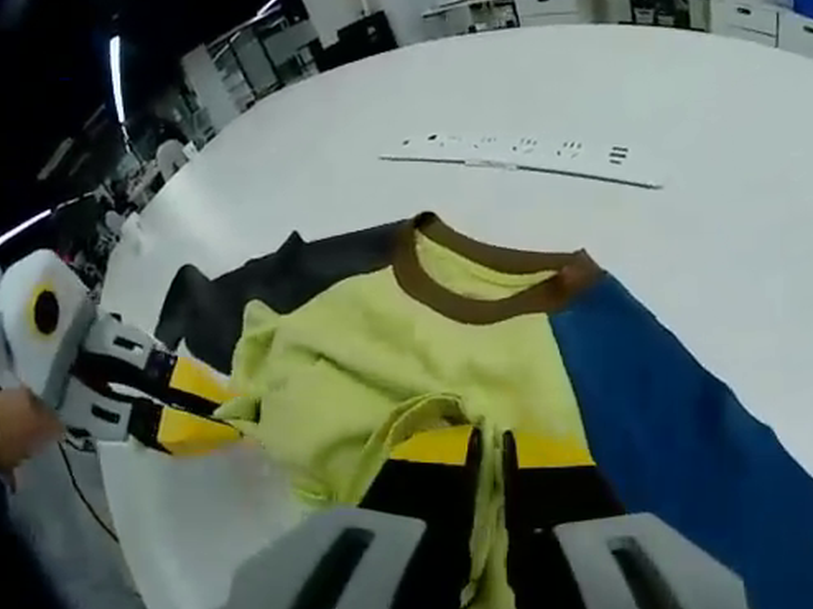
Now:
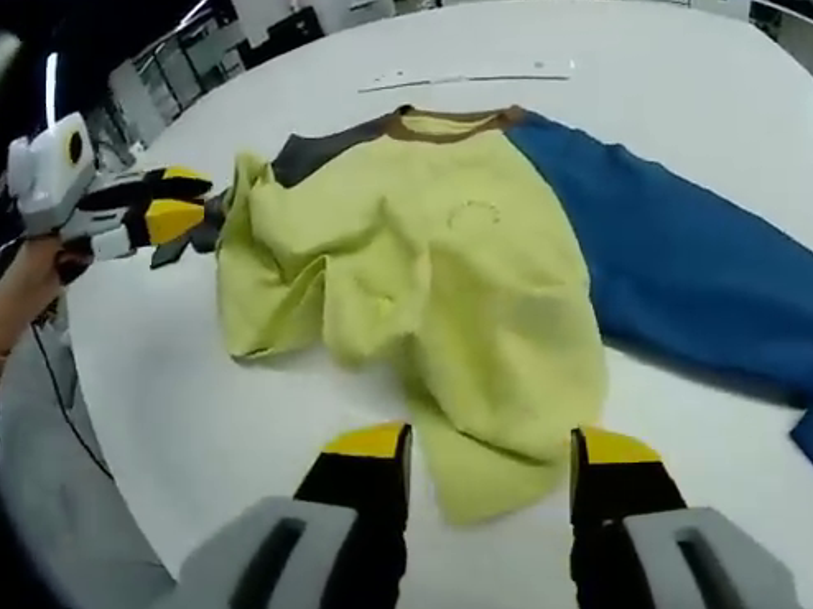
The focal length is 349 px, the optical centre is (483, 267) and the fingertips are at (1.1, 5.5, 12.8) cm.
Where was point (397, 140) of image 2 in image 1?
[402, 289]
